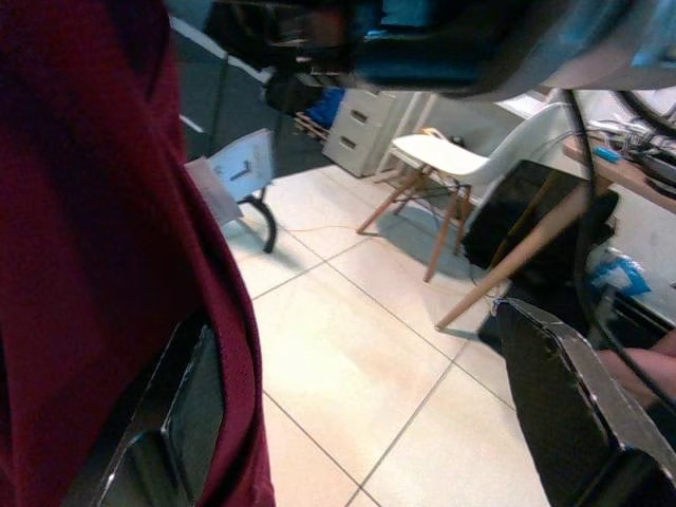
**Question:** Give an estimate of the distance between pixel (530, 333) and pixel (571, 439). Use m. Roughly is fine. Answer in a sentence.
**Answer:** A straight line from pixel (530, 333) to pixel (571, 439) would be 0.02 m long.

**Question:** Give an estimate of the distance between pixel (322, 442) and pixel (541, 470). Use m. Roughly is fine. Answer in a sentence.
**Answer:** A straight line from pixel (322, 442) to pixel (541, 470) would be 1.00 m long.

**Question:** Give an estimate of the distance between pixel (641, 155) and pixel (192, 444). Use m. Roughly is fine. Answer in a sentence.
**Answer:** A straight line from pixel (641, 155) to pixel (192, 444) would be 1.22 m long.

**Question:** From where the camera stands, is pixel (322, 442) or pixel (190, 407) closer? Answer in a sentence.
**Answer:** When pixel (322, 442) and pixel (190, 407) are compared by distance to the camera, the closer is pixel (190, 407).

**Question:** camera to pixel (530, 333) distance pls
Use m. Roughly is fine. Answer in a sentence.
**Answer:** Looking through the camera, pixel (530, 333) is about 0.09 m away.

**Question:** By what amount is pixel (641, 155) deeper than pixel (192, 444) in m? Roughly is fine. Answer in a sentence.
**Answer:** Behind pixel (192, 444), at a greater camera distance, sits pixel (641, 155), by 0.94 m.

